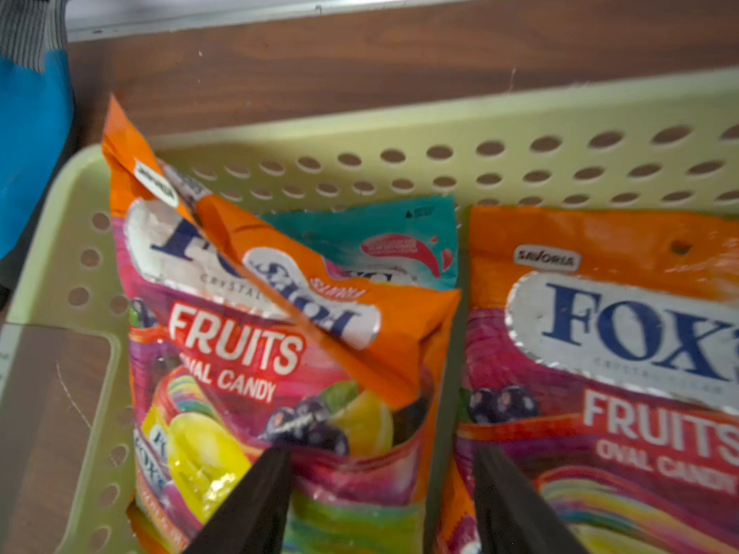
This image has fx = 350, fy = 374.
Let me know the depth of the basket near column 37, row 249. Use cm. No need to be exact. 13 cm.
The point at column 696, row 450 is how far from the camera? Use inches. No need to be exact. I'd say 5 in.
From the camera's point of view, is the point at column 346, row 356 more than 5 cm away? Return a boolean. True
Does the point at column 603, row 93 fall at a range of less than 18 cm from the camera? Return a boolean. True
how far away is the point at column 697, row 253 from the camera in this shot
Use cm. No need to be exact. It's about 13 cm away.
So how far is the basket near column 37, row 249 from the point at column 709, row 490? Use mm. Straight line: 246 mm.
